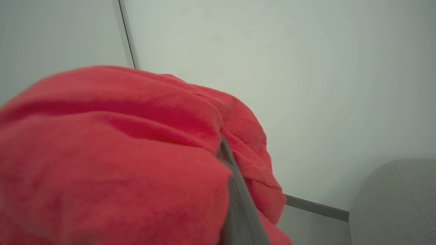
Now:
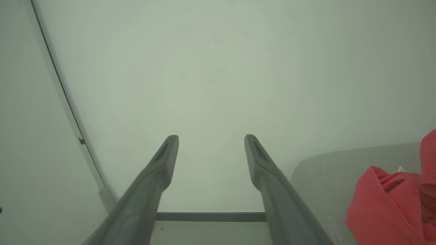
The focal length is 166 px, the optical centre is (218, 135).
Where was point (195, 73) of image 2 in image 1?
[281, 20]
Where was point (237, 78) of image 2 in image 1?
[340, 33]
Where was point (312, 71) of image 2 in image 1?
out of view
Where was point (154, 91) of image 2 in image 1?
[224, 40]
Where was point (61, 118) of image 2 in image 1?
[125, 62]
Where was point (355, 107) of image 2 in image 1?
out of view
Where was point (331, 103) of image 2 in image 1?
out of view
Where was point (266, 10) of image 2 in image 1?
out of view
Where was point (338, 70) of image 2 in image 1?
out of view
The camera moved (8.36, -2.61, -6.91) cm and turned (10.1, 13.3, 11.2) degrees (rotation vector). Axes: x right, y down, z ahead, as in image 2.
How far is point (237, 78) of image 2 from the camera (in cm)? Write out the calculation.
Match in image 1: (340, 33)
Lens distortion: too large to triangulate
Depth by eye: about 54.6 cm
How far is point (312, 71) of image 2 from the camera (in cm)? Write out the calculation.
Match in image 1: out of view, so can't triangulate
Depth by eye: about 49.0 cm
